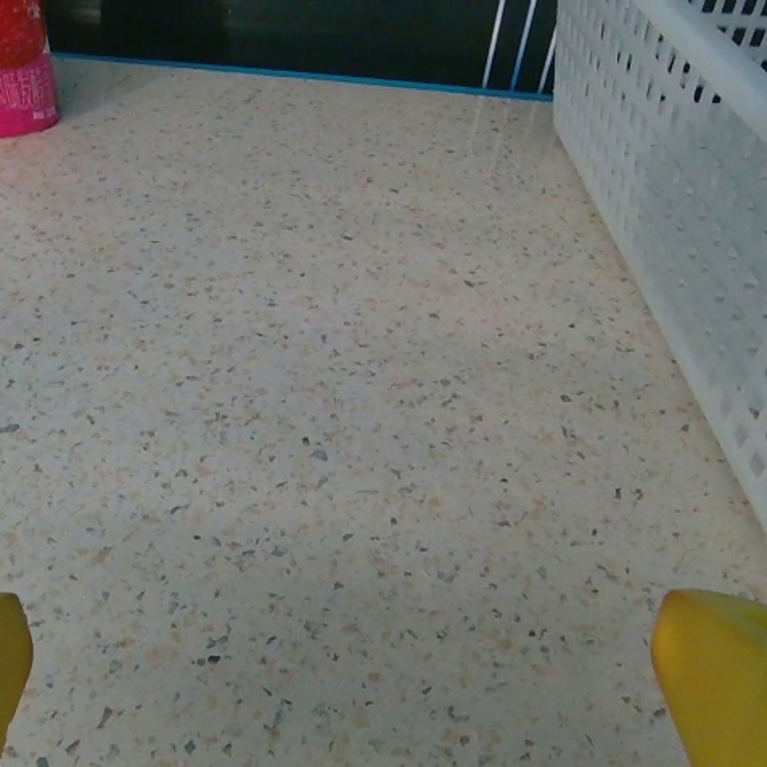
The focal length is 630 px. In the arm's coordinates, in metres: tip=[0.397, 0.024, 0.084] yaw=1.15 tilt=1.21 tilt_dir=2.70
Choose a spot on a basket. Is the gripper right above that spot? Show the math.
Basket: at (714, 243)
Spot straight below the gripper: (320, 752)
Gap right in the image: about 0.116 m
Gap up in the image: about 0.127 m
Image right, in the arm's axes = (cos(yaw), sin(yaw)) = (cos(1.15), sin(1.15)) = (0.408, 0.913)
Image up, in the arm's axes = (-sin(yaw), cos(yaw)) = (-0.913, 0.408)
Move = gap right * image right + gap up * image up = 0.116 * (0.408, 0.913) + 0.127 * (-0.913, 0.408) = (-0.069, 0.158) m
Target = tip + move = (0.397, 0.024) + (-0.069, 0.158) = (0.328, 0.182) m
Distance to move = sqrt((-0.069)^2 + 0.158^2) = 0.172 m
Lined up (within 0.02 m)? 0.172 >= 0.02, so no
